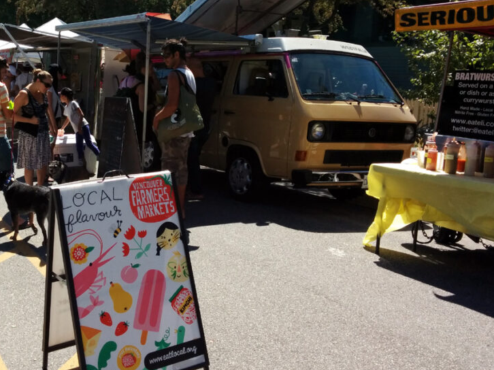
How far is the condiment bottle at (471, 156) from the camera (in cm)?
564.8
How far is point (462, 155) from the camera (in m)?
5.750
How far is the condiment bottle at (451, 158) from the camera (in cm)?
570.7
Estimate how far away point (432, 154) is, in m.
5.898
